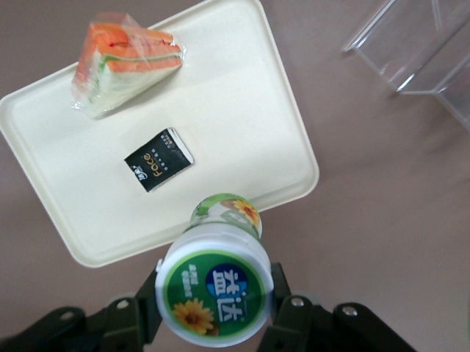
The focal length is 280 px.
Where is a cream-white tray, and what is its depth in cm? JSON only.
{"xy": [228, 95], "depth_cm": 36.1}
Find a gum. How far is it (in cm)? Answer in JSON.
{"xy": [216, 290], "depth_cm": 12.3}
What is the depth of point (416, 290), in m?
0.409
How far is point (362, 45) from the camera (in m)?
0.339
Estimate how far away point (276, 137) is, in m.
0.370
